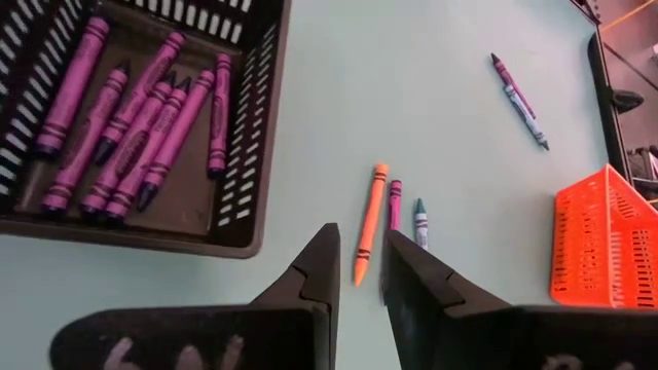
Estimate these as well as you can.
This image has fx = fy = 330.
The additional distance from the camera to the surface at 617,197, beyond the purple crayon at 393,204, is 10 centimetres.
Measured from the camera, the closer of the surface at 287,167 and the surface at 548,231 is the surface at 287,167.
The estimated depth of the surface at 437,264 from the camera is 8 centimetres.
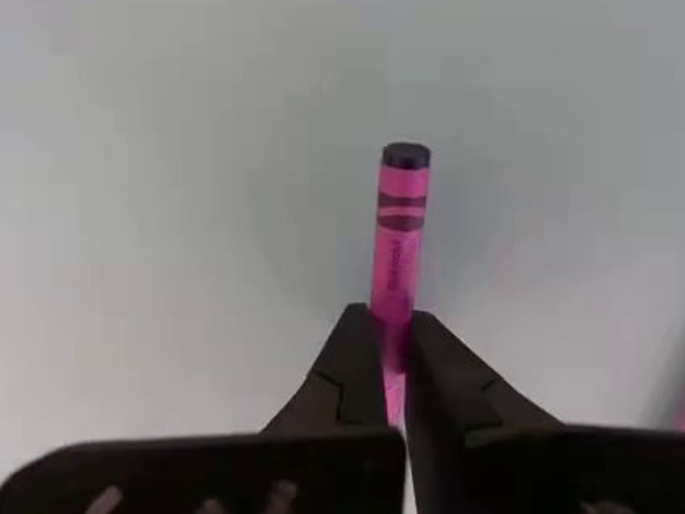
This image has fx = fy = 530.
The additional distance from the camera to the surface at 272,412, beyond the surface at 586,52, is 3 centimetres.
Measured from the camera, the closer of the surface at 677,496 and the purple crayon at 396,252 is the surface at 677,496.
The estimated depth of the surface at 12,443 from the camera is 13 centimetres.
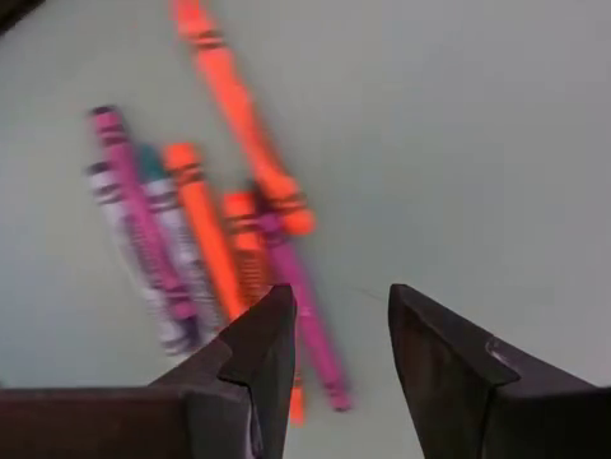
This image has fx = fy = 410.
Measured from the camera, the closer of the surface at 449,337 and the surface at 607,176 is the surface at 449,337.
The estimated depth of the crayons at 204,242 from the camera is 13 centimetres.
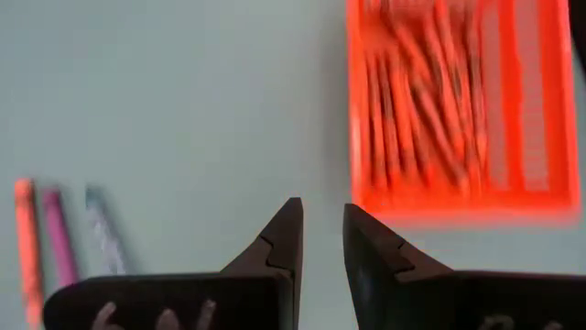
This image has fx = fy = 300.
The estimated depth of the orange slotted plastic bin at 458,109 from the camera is 20 centimetres.
